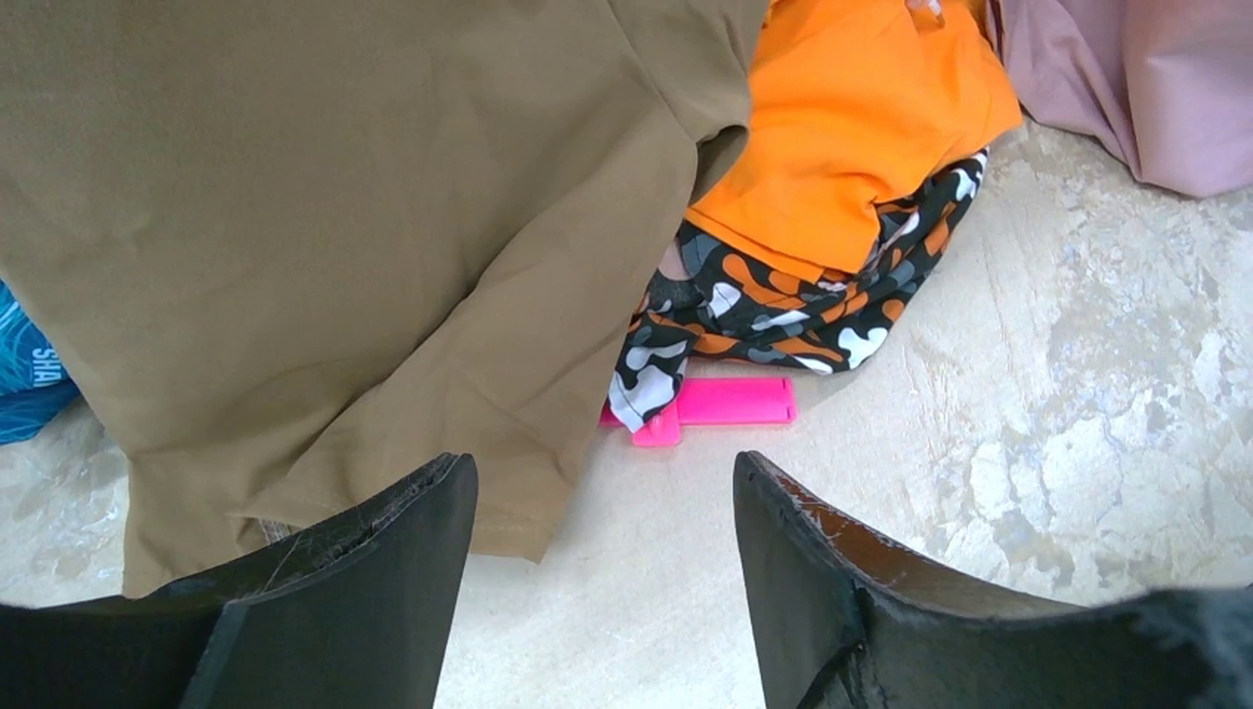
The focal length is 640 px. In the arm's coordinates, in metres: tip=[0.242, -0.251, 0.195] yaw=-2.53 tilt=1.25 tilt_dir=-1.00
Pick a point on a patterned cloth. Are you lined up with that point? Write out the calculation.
Patterned cloth: pixel (783, 303)
Going straight down, the gripper lands at: (581, 559)
Gap right in the picture ≈ 0.103 m
Gap up in the picture ≈ 0.129 m
Picture right, in the arm's axes = (cos(yaw), sin(yaw)) = (cos(-2.53), sin(-2.53)) = (-0.819, -0.574)
Picture up, in the arm's axes = (-sin(yaw), cos(yaw)) = (0.574, -0.819)
Move = gap right · picture right + gap up · picture up = 0.103 · (-0.819, -0.574) + 0.129 · (0.574, -0.819) = (-0.010, -0.165) m
Goal = tip + move = (0.242, -0.251) + (-0.010, -0.165) = (0.232, -0.416) m
Distance to move = √((-0.010)² + (-0.165)²) = 0.165 m
Lined up (within 0.02 m)? 0.165 ≥ 0.02, so no
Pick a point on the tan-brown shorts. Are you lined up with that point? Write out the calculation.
Tan-brown shorts: pixel (325, 220)
Going straight down, the gripper lands at: (581, 559)
Gap right in the picture ≈ -0.088 m
Gap up in the picture ≈ 0.085 m
Picture right, in the arm's axes = (cos(yaw), sin(yaw)) = (cos(-2.53), sin(-2.53)) = (-0.819, -0.574)
Picture up, in the arm's axes = (-sin(yaw), cos(yaw)) = (0.574, -0.819)
Move = gap right · picture right + gap up · picture up = -0.088 · (-0.819, -0.574) + 0.085 · (0.574, -0.819) = (0.121, -0.019) m
Goal = tip + move = (0.242, -0.251) + (0.121, -0.019) = (0.363, -0.270) m
Distance to move = √(0.121² + (-0.019)²) = 0.122 m
Lined up (within 0.02 m)? 0.122 ≥ 0.02, so no
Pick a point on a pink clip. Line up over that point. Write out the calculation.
Pink clip: pixel (724, 402)
Going straight down, the gripper lands at: (581, 559)
Gap right in the picture ≈ 0.074 m
Gap up in the picture ≈ 0.081 m
Picture right, in the arm's axes = (cos(yaw), sin(yaw)) = (cos(-2.53), sin(-2.53)) = (-0.819, -0.574)
Picture up, in the arm's axes = (-sin(yaw), cos(yaw)) = (0.574, -0.819)
Move = gap right · picture right + gap up · picture up = 0.074 · (-0.819, -0.574) + 0.081 · (0.574, -0.819) = (-0.014, -0.109) m
Goal = tip + move = (0.242, -0.251) + (-0.014, -0.109) = (0.228, -0.360) m
Distance to move = √((-0.014)² + (-0.109)²) = 0.110 m
Lined up already (within 0.02 m)? 0.110 ≥ 0.02, so no
